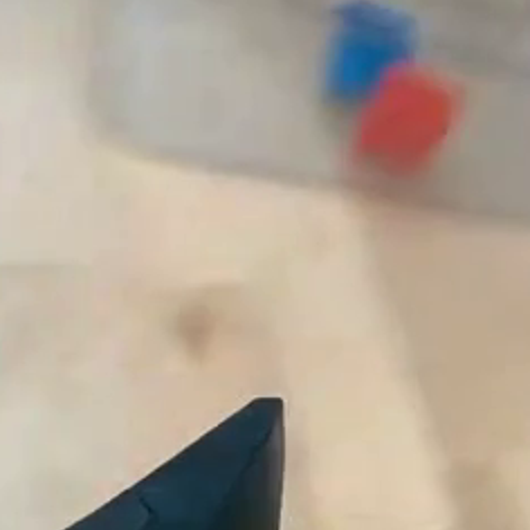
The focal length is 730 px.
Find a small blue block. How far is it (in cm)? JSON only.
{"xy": [376, 32], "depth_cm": 30.9}
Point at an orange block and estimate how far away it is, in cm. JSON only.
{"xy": [405, 120], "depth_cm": 29.3}
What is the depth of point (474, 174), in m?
0.329
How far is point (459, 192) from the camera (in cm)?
31.9
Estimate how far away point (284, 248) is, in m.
0.268
